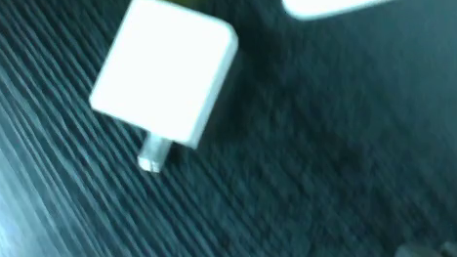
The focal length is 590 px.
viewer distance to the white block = 242 millimeters
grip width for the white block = 49 millimeters
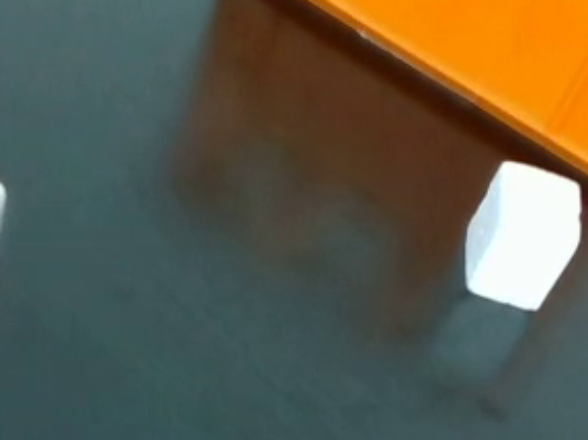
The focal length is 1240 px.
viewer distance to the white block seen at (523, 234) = 406 millimeters
